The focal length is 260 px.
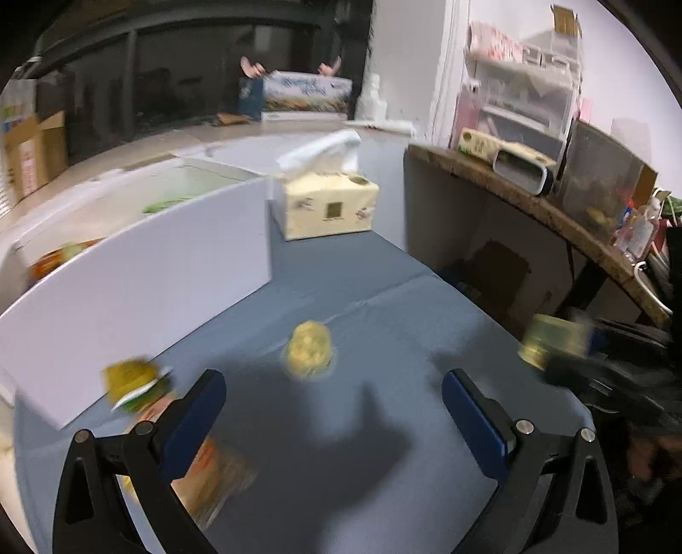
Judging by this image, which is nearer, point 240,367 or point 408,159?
point 240,367

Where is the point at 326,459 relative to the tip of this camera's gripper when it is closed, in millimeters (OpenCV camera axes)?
(-6, 77, 23)

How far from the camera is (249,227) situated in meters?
0.22

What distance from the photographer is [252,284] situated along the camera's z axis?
26.1 cm

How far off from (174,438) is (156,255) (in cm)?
14.2

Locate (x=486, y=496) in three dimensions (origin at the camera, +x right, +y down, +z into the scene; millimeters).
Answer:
(112, 151, 128)

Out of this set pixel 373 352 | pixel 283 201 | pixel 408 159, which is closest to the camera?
pixel 373 352

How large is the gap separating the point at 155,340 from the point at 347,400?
169 millimetres

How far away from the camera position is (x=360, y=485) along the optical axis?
14.0cm

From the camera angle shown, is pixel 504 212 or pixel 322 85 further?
pixel 504 212

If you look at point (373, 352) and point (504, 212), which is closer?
point (373, 352)

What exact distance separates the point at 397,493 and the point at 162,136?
2.762 feet

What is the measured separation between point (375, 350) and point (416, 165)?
582mm

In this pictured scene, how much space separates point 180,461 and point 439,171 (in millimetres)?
845

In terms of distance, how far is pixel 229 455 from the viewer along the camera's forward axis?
142 mm

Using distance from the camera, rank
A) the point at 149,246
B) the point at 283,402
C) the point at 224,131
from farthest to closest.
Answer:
1. the point at 224,131
2. the point at 283,402
3. the point at 149,246

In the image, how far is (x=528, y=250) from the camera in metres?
0.91

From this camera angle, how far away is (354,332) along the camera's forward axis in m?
0.24

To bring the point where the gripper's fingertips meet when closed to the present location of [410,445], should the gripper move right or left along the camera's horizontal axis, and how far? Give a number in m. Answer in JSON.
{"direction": "right", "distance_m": 0.055}

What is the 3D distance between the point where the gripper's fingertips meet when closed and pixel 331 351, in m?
0.08

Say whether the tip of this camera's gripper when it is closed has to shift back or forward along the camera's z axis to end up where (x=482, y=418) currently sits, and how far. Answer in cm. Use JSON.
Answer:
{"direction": "back", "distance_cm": 5.9}

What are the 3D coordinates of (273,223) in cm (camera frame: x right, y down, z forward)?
(-9.6, -11.1, 38.6)

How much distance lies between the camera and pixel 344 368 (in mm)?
212

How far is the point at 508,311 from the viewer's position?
107.1 cm

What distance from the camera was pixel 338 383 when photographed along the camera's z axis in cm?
20.1

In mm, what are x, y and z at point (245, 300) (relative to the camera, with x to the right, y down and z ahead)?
(-93, 5, 259)

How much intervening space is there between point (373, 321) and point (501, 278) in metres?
1.11
